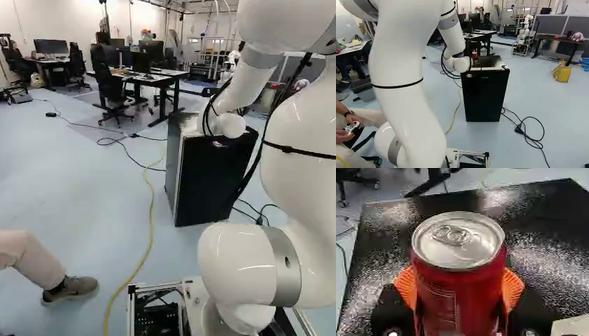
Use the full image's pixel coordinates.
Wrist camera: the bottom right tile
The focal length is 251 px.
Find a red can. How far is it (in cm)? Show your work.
Position in the image: (458, 302)
Opposite edges: (417, 289), (500, 289)
Apparent size = 500 - 417 = 83 px
Real size: about 5.0 cm
Depth = focal length * real size / apparent size = 251 * 5.0 / 83 = 15.1 cm
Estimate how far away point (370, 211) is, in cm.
50.2
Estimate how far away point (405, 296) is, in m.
0.153
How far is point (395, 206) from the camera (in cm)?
51.3
